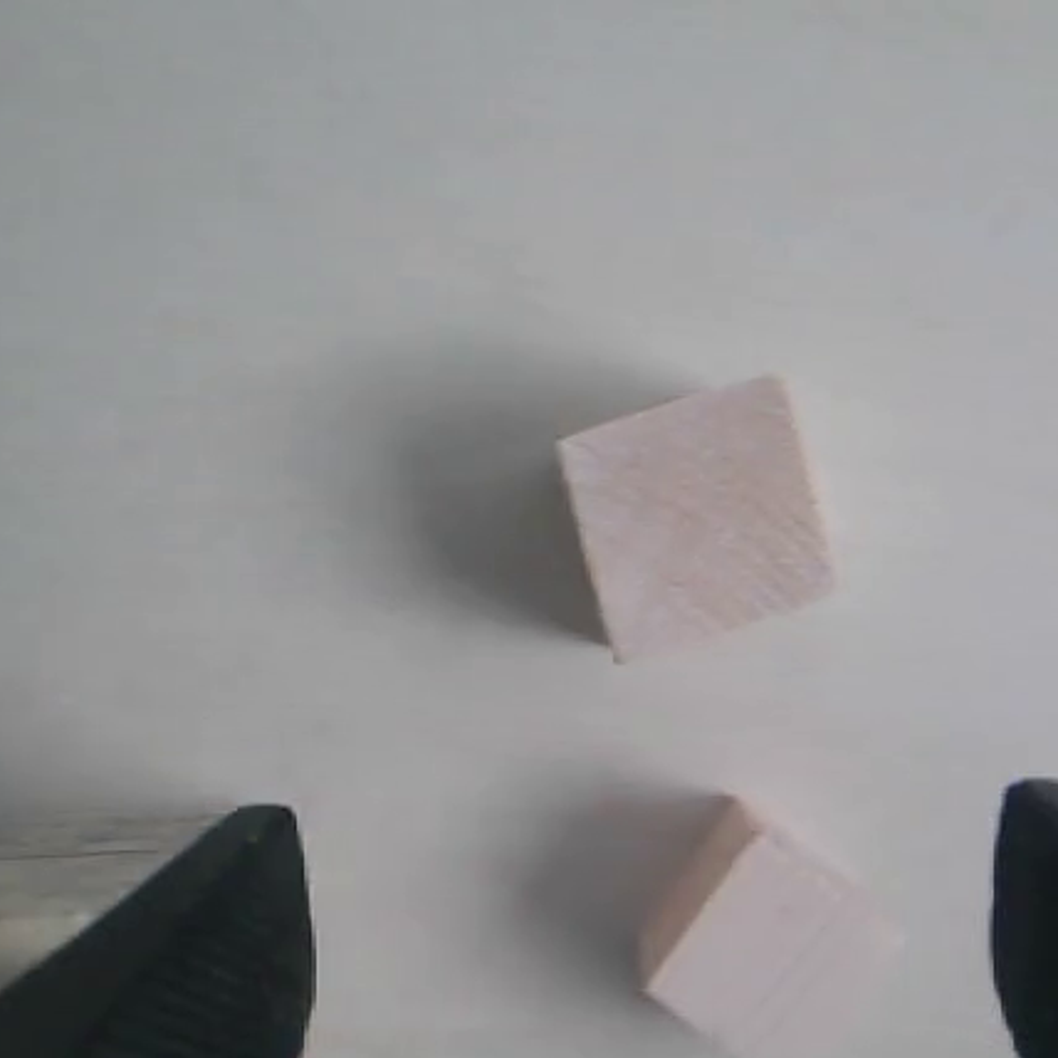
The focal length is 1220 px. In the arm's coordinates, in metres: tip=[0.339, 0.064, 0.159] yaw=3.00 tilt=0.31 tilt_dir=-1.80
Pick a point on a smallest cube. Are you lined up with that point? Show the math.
Smallest cube: at (762, 950)
Spot straight below the gripper: (600, 652)
Error right in the image ≈ 0.033 m
Error up in the image ≈ -0.056 m
Image right, in the arm's axes = (cos(yaw), sin(yaw)) = (cos(3.00), sin(3.00)) = (-0.990, 0.141)
Image up, in the arm's axes = (-sin(yaw), cos(yaw)) = (-0.141, -0.990)
Move = error right × image right + error up × image up = 0.033 × (-0.990, 0.141) + (-0.056) × (-0.141, -0.990) = (-0.025, 0.060) m
Target = tip + move = (0.339, 0.064) + (-0.025, 0.060) = (0.314, 0.124) m
Length of the move = √((-0.025)² + 0.060²) = 0.065 m
Lined up (within 0.02 m)? 0.065 ≥ 0.02, so no
